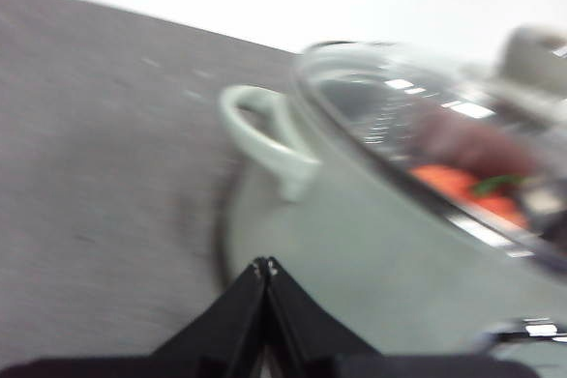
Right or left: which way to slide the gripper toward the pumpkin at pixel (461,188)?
Right

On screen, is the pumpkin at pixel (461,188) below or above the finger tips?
Above

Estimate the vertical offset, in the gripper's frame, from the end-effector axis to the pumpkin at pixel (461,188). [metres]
0.029 metres down

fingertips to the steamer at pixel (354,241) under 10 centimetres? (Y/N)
Y

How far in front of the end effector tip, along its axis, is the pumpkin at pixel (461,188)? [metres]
0.145 metres

